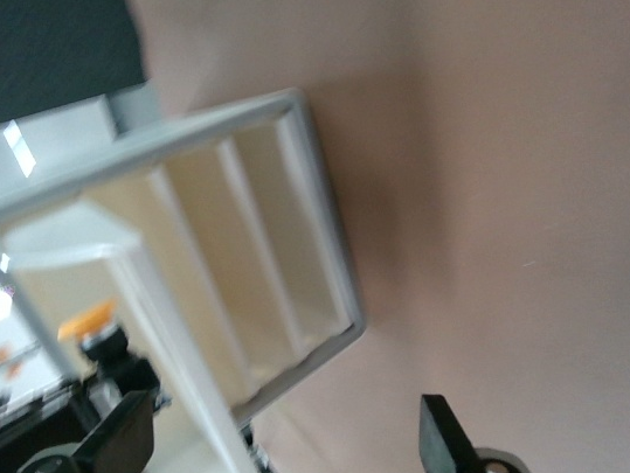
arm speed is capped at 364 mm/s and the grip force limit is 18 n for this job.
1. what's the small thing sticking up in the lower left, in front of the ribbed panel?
it's a black piece with an orange top, but i can't tell exactly what it is.
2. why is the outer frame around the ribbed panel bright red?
it isn't red, it's grey
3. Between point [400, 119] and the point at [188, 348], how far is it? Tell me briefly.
Best guess: 22.7 cm.
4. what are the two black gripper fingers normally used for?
they're used for grabbing and holding things.
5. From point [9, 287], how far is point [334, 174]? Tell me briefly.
Somewhere around 28.8 cm.
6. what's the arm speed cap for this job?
364 mm/s
